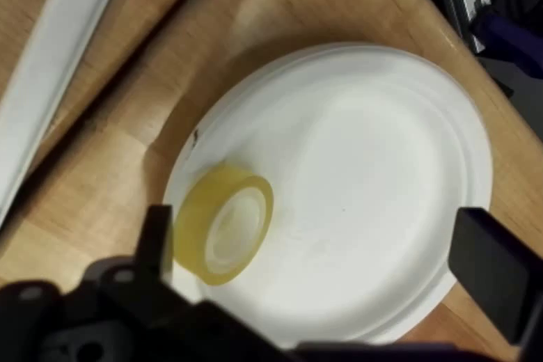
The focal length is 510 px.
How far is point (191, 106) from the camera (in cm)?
20.7
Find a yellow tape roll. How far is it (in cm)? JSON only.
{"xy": [223, 220], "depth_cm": 19.1}
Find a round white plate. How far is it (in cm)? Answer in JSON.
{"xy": [349, 122], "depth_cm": 21.7}
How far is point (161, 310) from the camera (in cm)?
9.9
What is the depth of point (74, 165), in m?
0.202
